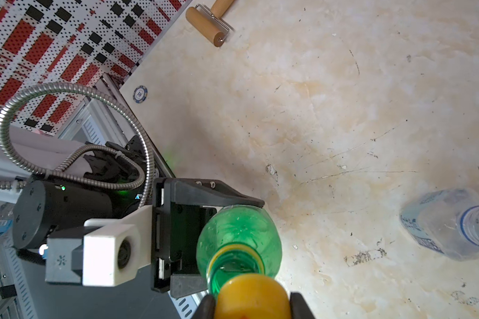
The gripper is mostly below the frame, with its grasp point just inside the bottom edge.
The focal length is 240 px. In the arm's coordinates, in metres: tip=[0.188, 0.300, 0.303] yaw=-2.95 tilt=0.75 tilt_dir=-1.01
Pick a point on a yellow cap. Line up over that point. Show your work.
Yellow cap: pixel (254, 315)
Going straight down, the gripper lands at: (254, 311)
Gap right in the picture ≈ 0.004 m
Gap up in the picture ≈ 0.002 m
Picture right, in the arm's axes = (cos(yaw), sin(yaw)) = (cos(-2.95), sin(-2.95)) = (-0.982, -0.190)
Picture up, in the arm's axes = (-sin(yaw), cos(yaw)) = (0.190, -0.982)
Move = gap right * picture right + gap up * picture up = 0.004 * (-0.982, -0.190) + 0.002 * (0.190, -0.982) = (-0.004, -0.003) m
Goal = tip + move = (0.188, 0.300) + (-0.004, -0.003) = (0.184, 0.297) m
Length of the move = sqrt((-0.004)^2 + (-0.003)^2) = 0.005 m
Lined up before moving (within 0.02 m)? 0.005 < 0.02, so yes
